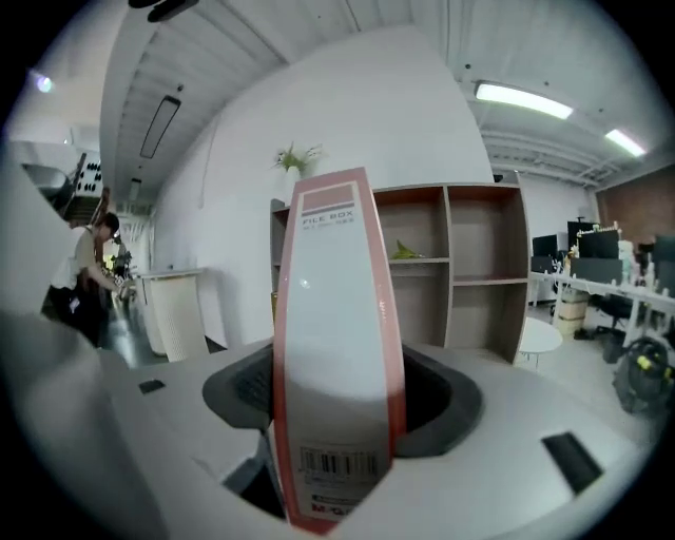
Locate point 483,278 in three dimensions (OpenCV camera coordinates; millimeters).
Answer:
(396, 36, 355)

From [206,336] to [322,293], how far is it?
1835 mm

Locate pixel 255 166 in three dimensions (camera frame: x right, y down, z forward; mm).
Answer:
(-521, -609, 810)

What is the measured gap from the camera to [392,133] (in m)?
0.519

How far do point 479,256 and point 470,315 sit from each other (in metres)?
0.206

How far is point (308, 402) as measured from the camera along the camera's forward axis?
0.069 m

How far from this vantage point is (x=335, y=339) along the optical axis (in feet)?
0.271

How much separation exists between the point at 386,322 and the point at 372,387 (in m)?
0.035

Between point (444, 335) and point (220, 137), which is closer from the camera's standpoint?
point (444, 335)

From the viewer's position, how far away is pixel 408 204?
1.695ft

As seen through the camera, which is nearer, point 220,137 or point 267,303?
point 267,303

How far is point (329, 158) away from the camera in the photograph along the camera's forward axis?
62.8cm

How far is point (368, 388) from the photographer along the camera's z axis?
6.8 centimetres

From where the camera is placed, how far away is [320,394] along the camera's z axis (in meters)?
0.070

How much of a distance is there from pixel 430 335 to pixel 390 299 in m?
0.561

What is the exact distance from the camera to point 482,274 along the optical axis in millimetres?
430

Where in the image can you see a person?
(91,265)

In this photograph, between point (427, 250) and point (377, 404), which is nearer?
point (377, 404)
